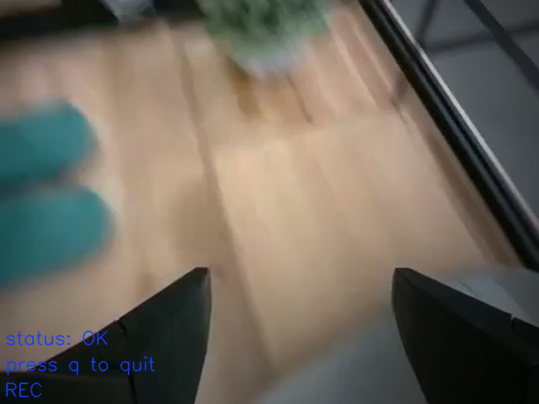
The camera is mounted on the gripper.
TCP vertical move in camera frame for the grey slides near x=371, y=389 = down
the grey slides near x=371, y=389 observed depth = 26 cm
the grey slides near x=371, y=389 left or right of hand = right
